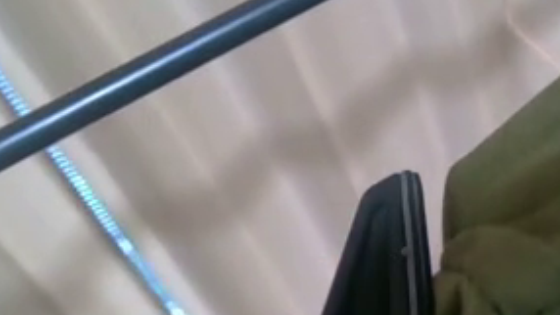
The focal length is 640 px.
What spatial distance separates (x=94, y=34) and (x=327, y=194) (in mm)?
287

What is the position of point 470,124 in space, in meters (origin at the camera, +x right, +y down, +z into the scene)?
(0.226, -0.040, 0.739)

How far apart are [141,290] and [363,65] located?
327 millimetres

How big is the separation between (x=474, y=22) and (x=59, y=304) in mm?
518

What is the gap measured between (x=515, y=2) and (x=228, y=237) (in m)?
0.404

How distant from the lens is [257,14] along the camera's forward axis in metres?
0.343

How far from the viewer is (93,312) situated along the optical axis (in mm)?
680

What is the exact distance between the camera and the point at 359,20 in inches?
25.23

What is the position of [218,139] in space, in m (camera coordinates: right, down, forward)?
(-0.056, -0.016, 0.637)

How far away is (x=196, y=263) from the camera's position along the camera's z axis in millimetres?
686

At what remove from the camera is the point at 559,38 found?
72.5cm

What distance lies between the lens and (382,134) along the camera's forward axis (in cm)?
70.8

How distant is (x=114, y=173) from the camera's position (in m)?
0.621

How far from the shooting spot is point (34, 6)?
556mm

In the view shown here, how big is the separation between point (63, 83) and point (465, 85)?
410 mm

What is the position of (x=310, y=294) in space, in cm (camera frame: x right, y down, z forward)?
(3.8, 16.5, 76.2)

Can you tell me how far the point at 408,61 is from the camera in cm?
67.8

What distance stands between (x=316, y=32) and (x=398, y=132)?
15.4 centimetres
